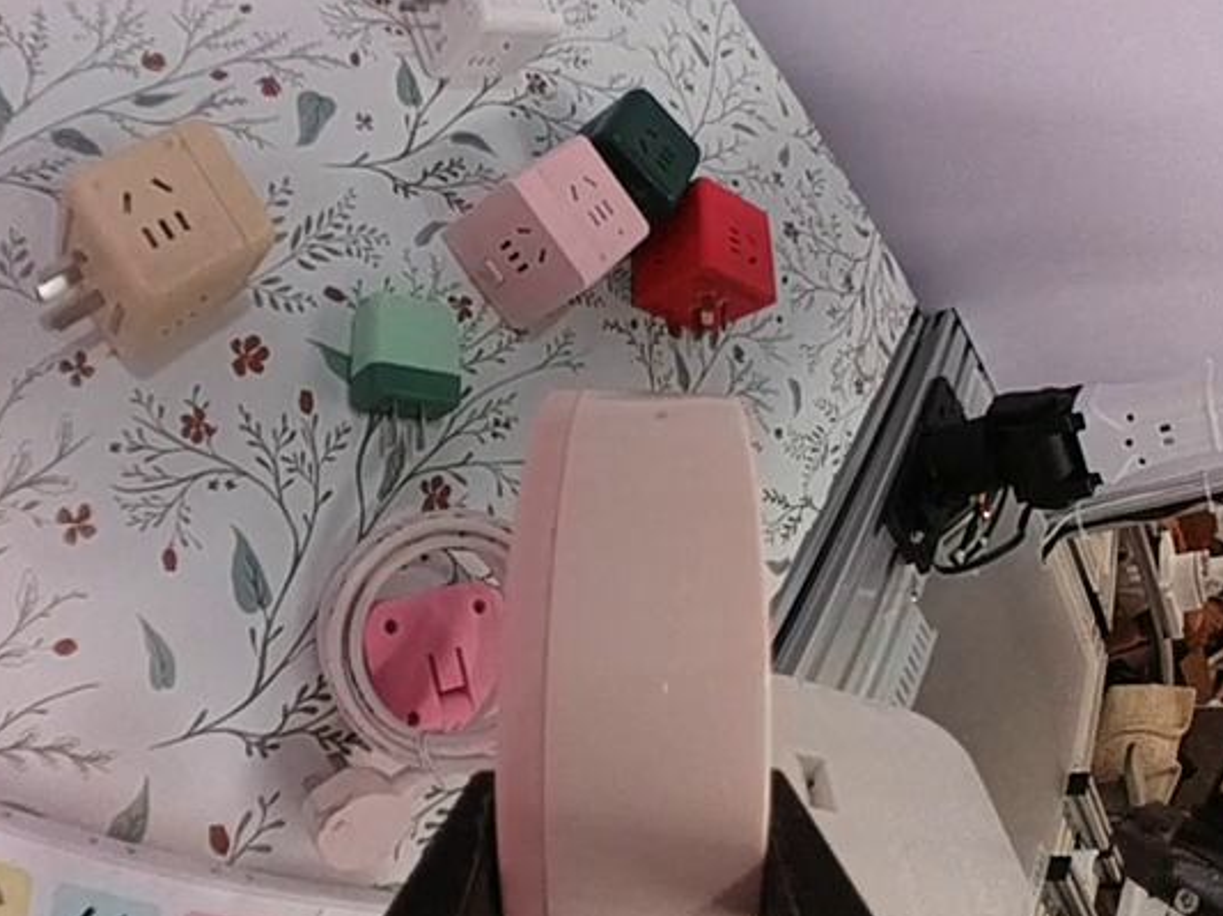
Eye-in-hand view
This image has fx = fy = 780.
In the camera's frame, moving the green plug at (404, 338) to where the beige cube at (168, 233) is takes 2.2 inches left, 1.1 inches up and 3.4 inches back.
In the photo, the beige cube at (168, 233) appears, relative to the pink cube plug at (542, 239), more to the left.
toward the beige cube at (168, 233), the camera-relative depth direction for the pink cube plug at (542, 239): closer
